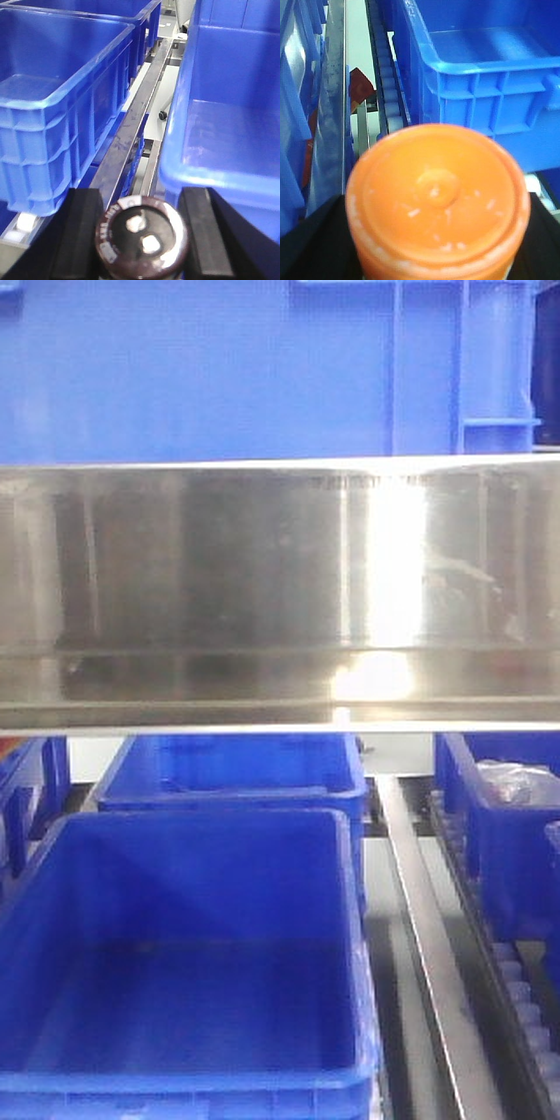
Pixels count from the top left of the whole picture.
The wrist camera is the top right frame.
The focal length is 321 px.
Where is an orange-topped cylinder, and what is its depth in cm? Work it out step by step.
Position in the image: (437, 202)
Edge pixels: (346, 208), (530, 208)
Span in the image = 530 - 346 = 184 px
Physical span ~ 4.8 cm
Distance from the camera = focal length * physical span / span in the image = 321 * 4.8 / 184 = 8.4 cm
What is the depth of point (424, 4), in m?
0.619
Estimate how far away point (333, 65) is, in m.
0.528
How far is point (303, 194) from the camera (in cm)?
35.3
